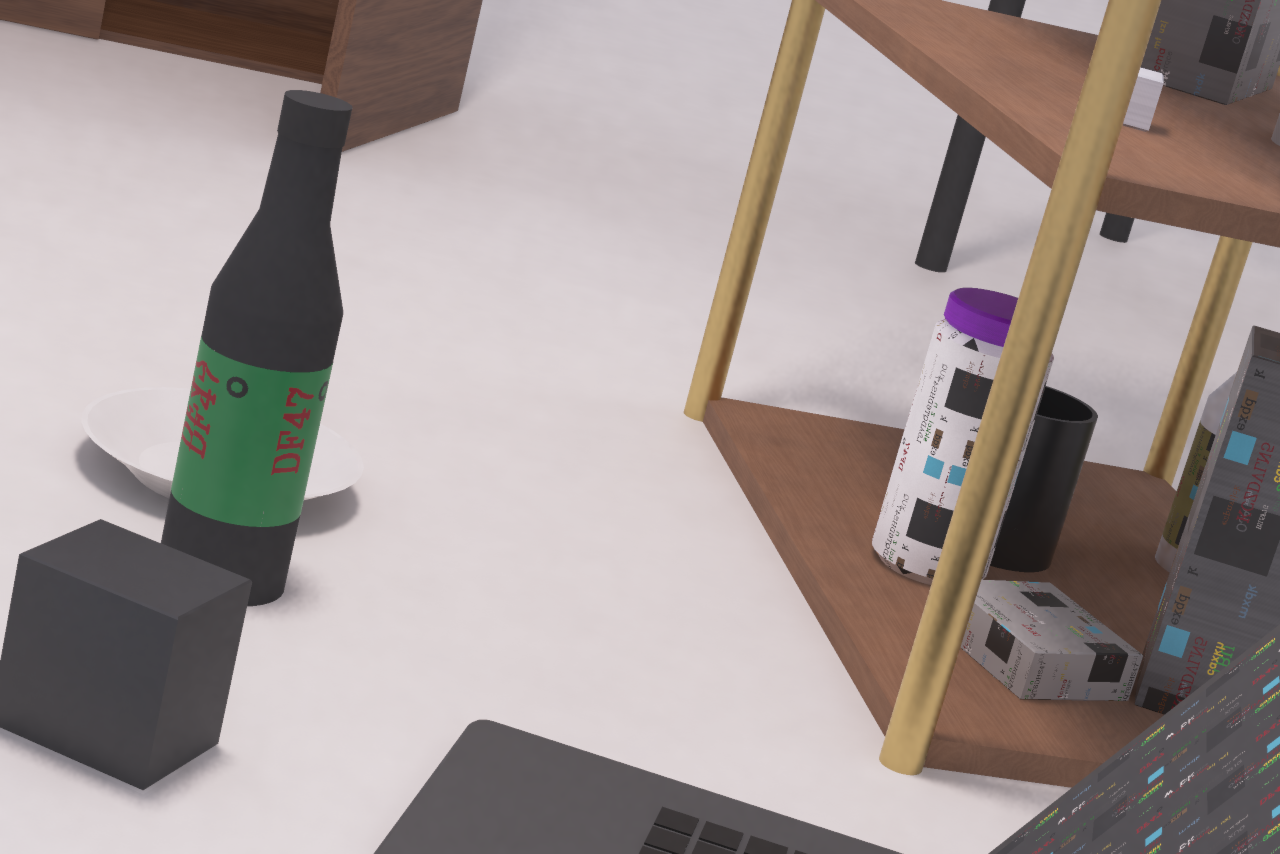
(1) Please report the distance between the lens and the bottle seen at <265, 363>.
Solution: 1.09 m
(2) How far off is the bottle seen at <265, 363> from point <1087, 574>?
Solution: 0.54 m
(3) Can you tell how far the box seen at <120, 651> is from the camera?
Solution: 0.94 m
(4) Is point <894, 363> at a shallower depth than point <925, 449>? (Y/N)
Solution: N
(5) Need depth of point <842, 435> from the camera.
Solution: 1.55 m
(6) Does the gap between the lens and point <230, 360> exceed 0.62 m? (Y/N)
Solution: Y
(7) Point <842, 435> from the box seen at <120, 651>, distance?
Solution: 0.69 m
